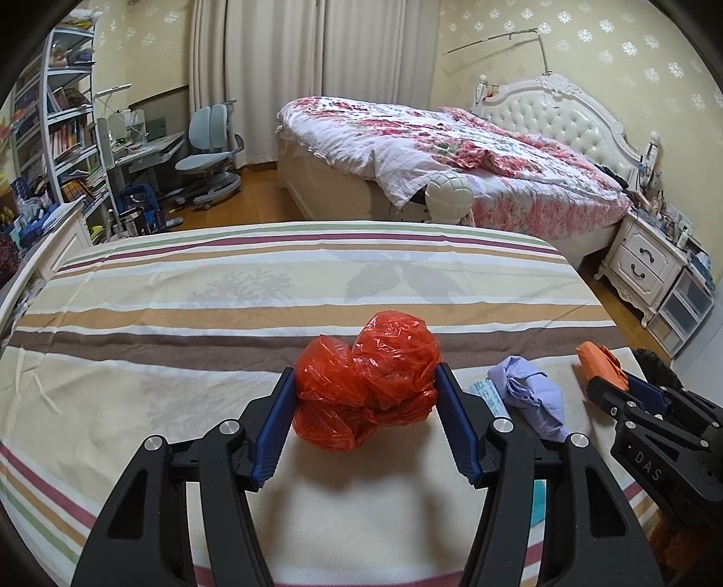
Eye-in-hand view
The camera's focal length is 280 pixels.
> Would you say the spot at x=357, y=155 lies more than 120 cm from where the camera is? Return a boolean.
False
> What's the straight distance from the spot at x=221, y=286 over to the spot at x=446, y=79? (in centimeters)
roughly 347.4 cm
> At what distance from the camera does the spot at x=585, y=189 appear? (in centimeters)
I'd estimate 79.4 cm.
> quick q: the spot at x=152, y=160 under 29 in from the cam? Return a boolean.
False
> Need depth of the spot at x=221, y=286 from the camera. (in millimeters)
211 mm, roughly.
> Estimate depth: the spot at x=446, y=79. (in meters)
Close to 2.303 m.
